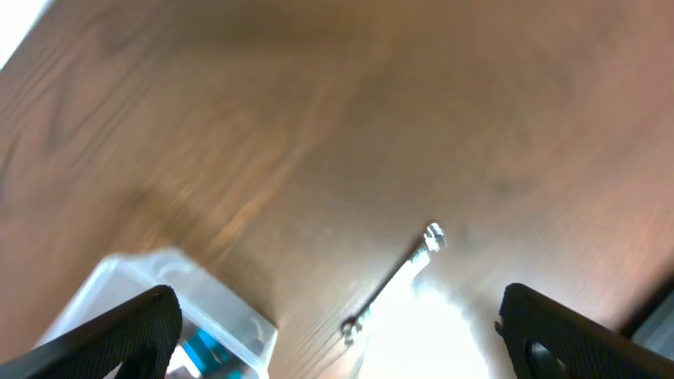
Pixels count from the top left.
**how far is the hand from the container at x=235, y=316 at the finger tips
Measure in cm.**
31.5

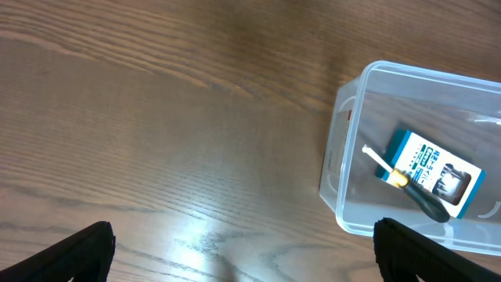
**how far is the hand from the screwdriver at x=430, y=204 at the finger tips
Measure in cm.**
35.8

